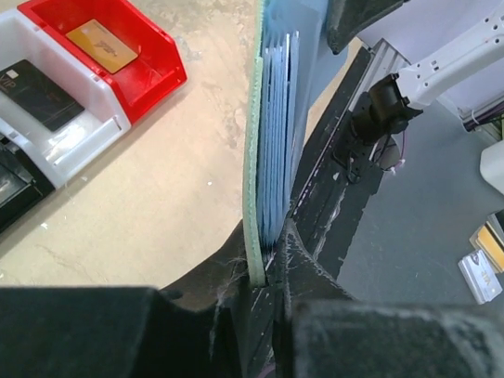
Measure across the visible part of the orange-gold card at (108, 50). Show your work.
Physical span ≈ 8.6 cm
Endpoints: (79, 27), (125, 64)
Span in the image = √((125 − 79)² + (64 − 27)²) = 59 px
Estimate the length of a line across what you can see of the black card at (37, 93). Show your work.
Physical span ≈ 10.2 cm
Endpoints: (5, 68), (70, 120)
Span in the image = √((70 − 5)² + (120 − 68)²) = 83 px
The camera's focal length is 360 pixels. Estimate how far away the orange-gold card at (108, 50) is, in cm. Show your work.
Depth = focal length × physical span / span in the image = 360 × 8.6 / 59 = 52.5 cm
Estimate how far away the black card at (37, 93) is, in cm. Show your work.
Depth = focal length × physical span / span in the image = 360 × 10.2 / 83 = 44.2 cm
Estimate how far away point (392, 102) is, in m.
0.587
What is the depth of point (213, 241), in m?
0.510
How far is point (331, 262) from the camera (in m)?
0.577
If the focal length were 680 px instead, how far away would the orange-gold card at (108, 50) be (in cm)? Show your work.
Depth = focal length × physical span / span in the image = 680 × 8.6 / 59 = 99.1 cm
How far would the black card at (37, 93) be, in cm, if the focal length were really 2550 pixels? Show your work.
Depth = focal length × physical span / span in the image = 2550 × 10.2 / 83 = 313.4 cm
